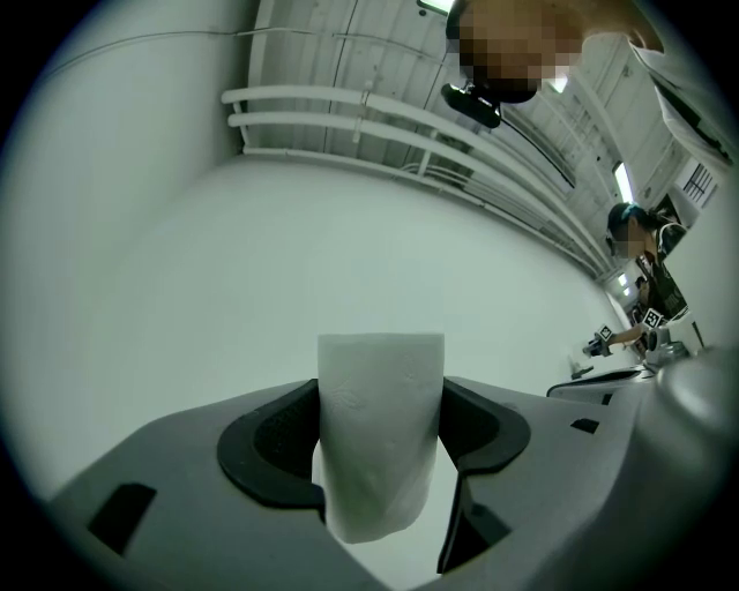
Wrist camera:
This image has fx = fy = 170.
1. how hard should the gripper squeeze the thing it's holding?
gently, so it doesn't get crushed
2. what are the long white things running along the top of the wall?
pipes
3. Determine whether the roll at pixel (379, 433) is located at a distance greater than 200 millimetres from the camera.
nope
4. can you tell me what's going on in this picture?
a gripper with black-tipped jaws is holding a soft-looking white object in front of a plain white wall, with people off to the right in an industrial-looking room.
